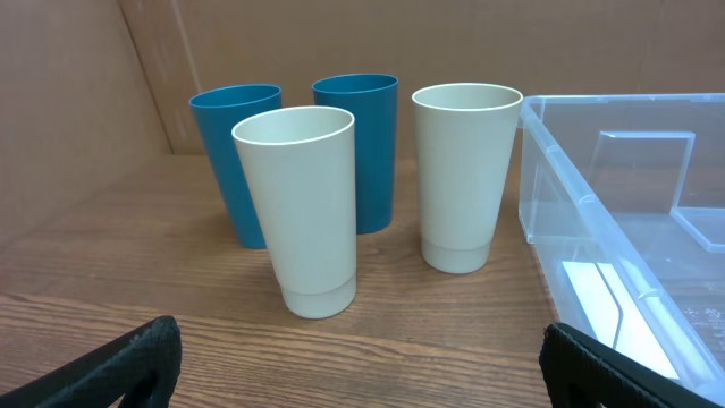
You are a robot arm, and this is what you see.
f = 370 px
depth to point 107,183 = 617 mm
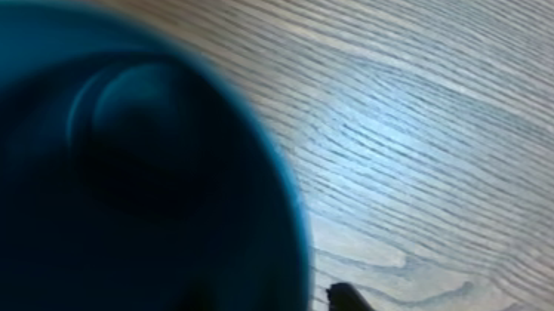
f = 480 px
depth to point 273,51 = 242 mm
